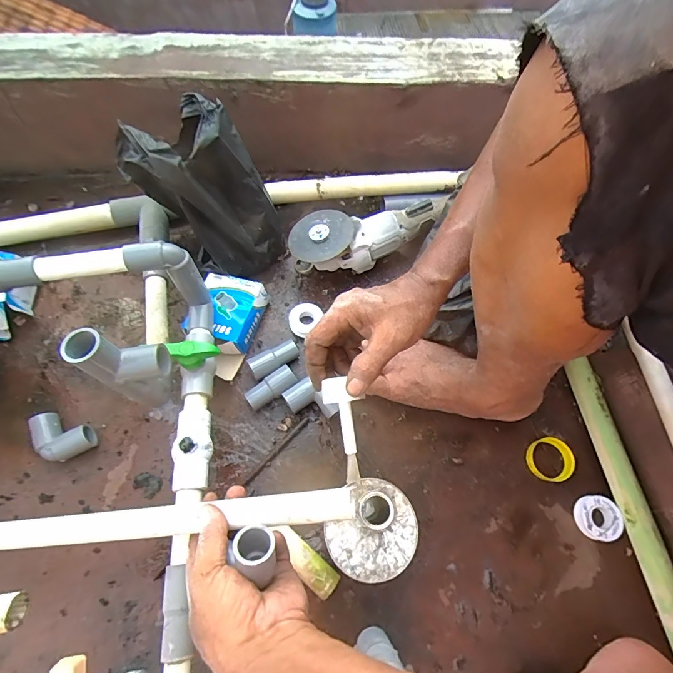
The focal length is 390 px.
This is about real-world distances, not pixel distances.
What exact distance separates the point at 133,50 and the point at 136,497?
61.6 centimetres

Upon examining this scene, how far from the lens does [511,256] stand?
257 mm

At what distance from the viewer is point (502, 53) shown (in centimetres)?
60.6

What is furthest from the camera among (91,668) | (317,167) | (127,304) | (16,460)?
(317,167)

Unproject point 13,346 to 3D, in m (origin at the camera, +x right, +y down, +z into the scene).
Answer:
(-0.478, 0.015, 0.571)

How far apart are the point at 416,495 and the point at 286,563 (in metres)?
0.22

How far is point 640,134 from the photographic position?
0.16m

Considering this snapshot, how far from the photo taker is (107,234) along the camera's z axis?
0.64 m

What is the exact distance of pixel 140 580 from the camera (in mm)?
465

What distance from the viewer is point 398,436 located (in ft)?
1.76

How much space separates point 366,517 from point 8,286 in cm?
47.0

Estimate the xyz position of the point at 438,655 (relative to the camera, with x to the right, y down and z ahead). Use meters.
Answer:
(0.117, 0.367, 0.445)

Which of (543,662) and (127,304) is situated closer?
(543,662)

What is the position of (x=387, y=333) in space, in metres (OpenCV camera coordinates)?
(0.046, -0.003, 0.345)

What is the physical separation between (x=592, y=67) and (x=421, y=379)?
0.40m

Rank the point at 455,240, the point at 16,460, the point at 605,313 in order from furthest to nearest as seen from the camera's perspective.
the point at 16,460, the point at 455,240, the point at 605,313

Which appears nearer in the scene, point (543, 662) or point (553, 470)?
point (543, 662)

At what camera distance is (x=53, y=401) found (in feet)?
1.78

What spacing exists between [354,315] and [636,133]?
239 millimetres

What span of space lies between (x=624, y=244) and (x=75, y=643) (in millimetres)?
645

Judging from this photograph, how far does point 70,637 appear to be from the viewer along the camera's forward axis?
17.48 inches

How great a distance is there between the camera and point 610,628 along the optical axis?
0.45m
